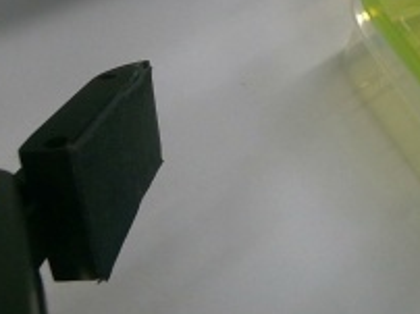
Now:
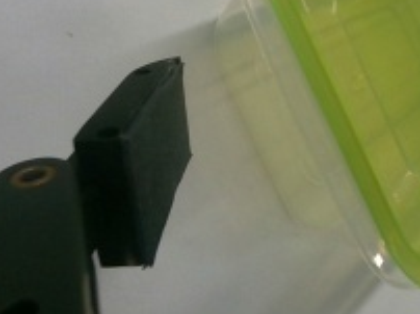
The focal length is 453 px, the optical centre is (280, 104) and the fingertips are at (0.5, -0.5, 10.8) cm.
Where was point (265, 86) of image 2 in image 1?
[390, 93]
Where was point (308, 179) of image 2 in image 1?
out of view
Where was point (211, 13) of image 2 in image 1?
[338, 46]
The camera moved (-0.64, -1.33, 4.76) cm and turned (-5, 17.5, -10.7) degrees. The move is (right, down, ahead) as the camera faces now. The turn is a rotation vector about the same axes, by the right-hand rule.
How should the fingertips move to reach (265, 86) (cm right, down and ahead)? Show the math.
Same point in image 1: (390, 93)
Lens distortion: small
Without the rotation = (390, 93) rotated by (5, -17.5, 10.7) degrees = (254, 61)
Shift in y = 61 − 86 = -25 px
Pixels from centre = 61 − 104 = -43 px
Depth = (focal length × move down − pixels from centre × move ahead) / shift = (453 × (-1.33) − (-43) × 4.76) / (-25) = (-602.49 − (-204.68)) / (-25) = -397.81 / (-25) = 15.9 cm
Right of the camera = (x − centre x) × depth / focal length = (265 − 280) × 15.9 / 453 = -0.5 cm
Down from the camera = (y − centre y) × depth / focal length = (86 − 104) × 15.9 / 453 = -0.6 cm
Offset = (right, down, depth) − fingertips = (-0.5, -0.6, 15.9) − (0.5, -0.5, 10.8) = (-1.0, -0.1, 5.1) cm
If I closed now, would that point be between the fingertips? no
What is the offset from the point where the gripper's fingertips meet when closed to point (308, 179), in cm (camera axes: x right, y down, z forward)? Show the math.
Same point in image 1: out of view, so can't triangulate
Estimated depth ≈ 16.3 cm
Right of the camera = (x − centre x) × depth / focal length = (308 − 280) × 16.3 / 453 = 1.0 cm
Down from the camera = (y − centre y) × depth / focal length = (179 − 104) × 16.3 / 453 = 2.7 cm
Offset = (right, down, depth) − fingertips = (1.0, 2.7, 16.3) − (0.5, -0.5, 10.8) = (0.5, 3.2, 5.5) cm
If I closed now, would that point be between the fingertips? no
